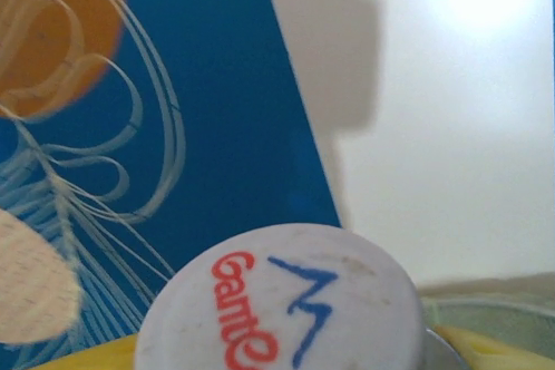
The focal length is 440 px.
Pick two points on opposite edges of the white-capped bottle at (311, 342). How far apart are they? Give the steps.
Physical span ≈ 4.3 cm
Endpoints: (137, 342), (424, 342)
Span in the image = 424 − 137 = 287 px
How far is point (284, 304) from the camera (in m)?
0.066
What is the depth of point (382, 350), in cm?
6.0
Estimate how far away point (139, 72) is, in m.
0.240
